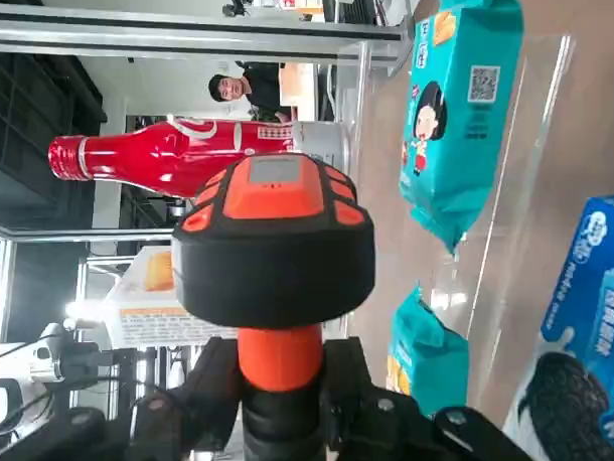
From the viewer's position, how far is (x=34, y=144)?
4.079 meters

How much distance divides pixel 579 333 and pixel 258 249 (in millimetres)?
139

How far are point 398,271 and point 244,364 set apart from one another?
48.7 centimetres

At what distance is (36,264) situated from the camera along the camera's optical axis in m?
4.207

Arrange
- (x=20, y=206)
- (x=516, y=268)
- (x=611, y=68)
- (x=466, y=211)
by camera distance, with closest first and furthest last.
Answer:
(x=466, y=211)
(x=611, y=68)
(x=516, y=268)
(x=20, y=206)

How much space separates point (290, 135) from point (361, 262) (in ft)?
0.544

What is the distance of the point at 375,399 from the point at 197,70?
6.111m

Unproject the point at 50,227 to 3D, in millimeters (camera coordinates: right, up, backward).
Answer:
(-3014, 29, -4571)

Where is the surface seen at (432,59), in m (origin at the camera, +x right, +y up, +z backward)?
(0.059, 0.080, -0.183)

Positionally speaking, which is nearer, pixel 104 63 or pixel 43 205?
pixel 43 205

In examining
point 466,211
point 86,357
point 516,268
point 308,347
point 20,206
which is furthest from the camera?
point 20,206

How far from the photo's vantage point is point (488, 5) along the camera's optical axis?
155mm

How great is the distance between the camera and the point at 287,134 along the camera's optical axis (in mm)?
245

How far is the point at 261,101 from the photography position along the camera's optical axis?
123.90 inches

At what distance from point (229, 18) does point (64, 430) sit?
0.524m

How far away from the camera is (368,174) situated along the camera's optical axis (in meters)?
0.718

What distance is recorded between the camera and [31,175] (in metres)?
4.042

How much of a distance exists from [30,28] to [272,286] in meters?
0.531

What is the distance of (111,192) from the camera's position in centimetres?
549.8

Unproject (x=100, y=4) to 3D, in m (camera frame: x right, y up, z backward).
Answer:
(-2.694, 2.947, -5.073)

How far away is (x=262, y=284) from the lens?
3.50 inches

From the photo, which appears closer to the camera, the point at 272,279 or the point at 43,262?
the point at 272,279

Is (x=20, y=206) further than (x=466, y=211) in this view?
Yes
